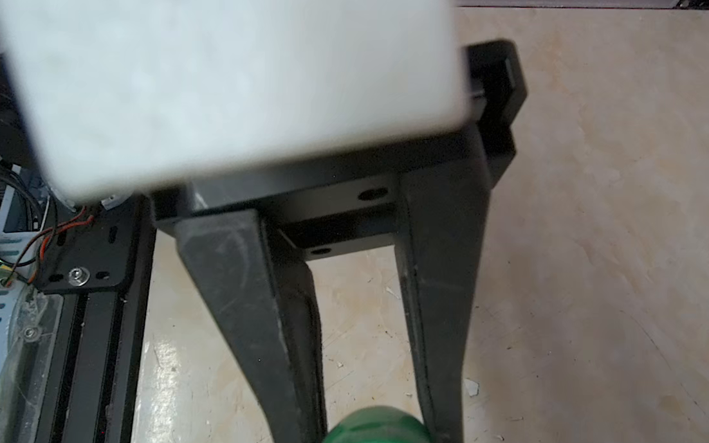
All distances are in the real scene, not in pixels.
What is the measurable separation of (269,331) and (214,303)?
0.51 inches

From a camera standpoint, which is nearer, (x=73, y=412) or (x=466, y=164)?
(x=466, y=164)

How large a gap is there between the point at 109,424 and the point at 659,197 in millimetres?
544

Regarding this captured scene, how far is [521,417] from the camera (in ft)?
1.08

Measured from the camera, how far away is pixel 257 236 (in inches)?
3.69

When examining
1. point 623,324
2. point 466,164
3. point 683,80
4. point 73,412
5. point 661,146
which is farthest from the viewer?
point 683,80

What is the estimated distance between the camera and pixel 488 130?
115mm

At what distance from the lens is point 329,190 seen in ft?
0.31

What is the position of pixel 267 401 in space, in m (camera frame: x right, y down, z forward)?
(-0.020, 0.039, 0.099)

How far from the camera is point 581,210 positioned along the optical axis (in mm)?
430

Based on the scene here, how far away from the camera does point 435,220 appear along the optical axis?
92mm

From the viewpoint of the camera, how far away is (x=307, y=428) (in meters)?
0.10

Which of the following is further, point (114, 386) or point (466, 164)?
point (114, 386)

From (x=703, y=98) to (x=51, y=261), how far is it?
2.330 ft

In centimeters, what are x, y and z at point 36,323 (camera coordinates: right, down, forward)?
(-24.8, 7.6, 34.5)

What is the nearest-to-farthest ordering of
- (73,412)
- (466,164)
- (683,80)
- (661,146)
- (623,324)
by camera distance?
(466,164) < (73,412) < (623,324) < (661,146) < (683,80)

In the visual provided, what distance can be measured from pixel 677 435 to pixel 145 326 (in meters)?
0.44

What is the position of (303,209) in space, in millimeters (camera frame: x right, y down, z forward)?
(-12, -2, 105)

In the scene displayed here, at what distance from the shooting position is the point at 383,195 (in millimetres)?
104

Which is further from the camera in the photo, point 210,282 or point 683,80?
point 683,80

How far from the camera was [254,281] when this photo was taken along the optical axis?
9.4cm

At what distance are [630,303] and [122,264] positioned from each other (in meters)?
0.45

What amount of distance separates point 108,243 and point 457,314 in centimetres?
36.7
